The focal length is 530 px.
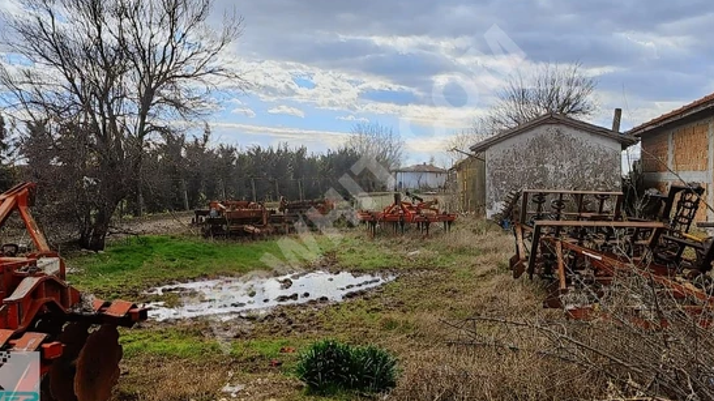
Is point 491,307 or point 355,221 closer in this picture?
point 491,307

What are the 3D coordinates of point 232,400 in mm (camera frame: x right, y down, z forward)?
(-933, 1504, 4067)

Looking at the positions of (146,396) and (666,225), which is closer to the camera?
(146,396)

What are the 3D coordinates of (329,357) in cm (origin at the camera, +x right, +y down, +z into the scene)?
(-22, 125, 428)

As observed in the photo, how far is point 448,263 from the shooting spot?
36.8ft

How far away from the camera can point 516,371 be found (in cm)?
349

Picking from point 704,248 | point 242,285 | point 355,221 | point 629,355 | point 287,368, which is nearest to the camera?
point 629,355

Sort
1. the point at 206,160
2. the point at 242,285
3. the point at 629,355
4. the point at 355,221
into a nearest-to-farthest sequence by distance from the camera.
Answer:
1. the point at 629,355
2. the point at 242,285
3. the point at 355,221
4. the point at 206,160

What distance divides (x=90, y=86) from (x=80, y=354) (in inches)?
440

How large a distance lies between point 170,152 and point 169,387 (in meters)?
12.8

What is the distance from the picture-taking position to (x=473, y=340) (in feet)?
14.1

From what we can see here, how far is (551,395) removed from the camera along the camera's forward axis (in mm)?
3313

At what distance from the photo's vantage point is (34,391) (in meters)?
3.30

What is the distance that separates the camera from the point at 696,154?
43.7 ft

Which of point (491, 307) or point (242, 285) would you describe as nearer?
point (491, 307)

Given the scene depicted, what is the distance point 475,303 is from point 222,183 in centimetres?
1821

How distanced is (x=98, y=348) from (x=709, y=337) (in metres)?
3.91

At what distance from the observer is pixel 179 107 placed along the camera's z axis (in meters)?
14.9

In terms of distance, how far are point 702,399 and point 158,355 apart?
460 cm

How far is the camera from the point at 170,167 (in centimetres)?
1782

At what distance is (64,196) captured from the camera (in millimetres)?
11842

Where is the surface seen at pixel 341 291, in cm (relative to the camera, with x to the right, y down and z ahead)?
(-26, 154, 904)

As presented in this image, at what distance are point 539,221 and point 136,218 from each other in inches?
635
